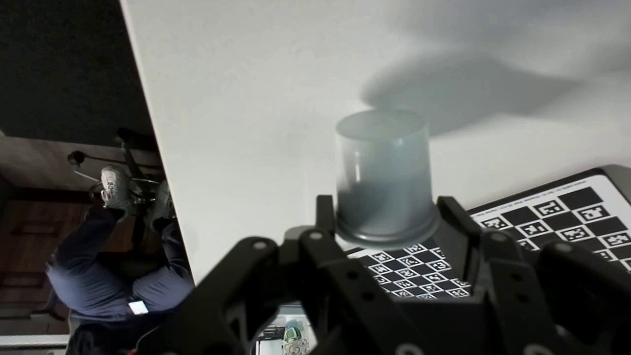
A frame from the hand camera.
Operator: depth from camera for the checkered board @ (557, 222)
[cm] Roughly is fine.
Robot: ~27 cm
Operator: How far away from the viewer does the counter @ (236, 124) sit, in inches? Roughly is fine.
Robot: ~7 in
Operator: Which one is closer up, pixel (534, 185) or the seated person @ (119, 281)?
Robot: pixel (534, 185)
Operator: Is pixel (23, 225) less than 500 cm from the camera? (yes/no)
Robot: yes
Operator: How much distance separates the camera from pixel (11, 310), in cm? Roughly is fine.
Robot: ~202 cm
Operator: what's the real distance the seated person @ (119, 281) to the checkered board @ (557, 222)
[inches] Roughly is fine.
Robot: ~67 in
